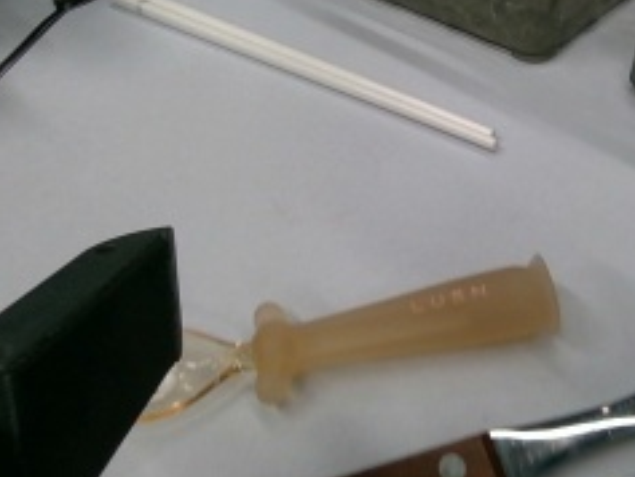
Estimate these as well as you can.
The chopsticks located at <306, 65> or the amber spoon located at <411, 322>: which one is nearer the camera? amber spoon
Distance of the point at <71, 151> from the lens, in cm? 24.8
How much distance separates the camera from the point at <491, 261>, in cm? 16.7
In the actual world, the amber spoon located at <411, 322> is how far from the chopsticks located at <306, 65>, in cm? 14.2
